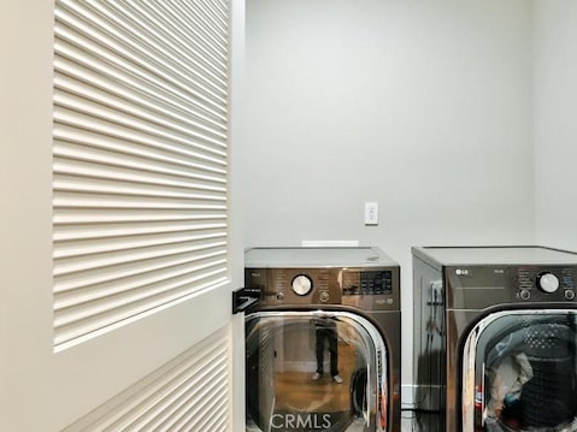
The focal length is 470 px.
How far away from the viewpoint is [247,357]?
1665 millimetres

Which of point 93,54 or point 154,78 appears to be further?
point 154,78

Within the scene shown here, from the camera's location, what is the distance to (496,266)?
1.56 metres

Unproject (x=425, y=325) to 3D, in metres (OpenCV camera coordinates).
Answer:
(0.55, 0.44, 1.92)

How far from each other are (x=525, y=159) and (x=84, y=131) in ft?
7.56

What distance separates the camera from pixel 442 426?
161 cm

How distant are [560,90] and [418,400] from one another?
1.50 m

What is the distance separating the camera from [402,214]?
2.42m

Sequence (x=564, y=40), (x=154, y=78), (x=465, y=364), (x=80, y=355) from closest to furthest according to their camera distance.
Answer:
(x=80, y=355) → (x=154, y=78) → (x=465, y=364) → (x=564, y=40)

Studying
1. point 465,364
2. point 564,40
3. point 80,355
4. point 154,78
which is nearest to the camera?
point 80,355

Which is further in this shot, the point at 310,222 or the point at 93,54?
the point at 310,222

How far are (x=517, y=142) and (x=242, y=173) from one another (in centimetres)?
165

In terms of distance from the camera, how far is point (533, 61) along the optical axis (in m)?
2.39

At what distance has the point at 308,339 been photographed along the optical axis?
1744 millimetres

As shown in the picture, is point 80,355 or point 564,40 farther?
point 564,40

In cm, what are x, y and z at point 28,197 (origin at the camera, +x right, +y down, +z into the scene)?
(-30, -2, 53)

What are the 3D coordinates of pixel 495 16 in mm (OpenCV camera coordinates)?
(1031, -1000, 2407)

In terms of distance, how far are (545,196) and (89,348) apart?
7.44 ft

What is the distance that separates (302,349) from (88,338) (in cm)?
121

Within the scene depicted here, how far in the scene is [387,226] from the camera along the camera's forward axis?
242 cm

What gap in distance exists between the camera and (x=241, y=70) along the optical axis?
1373 mm

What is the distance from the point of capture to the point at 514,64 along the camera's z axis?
94.6 inches

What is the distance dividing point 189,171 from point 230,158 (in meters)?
0.28
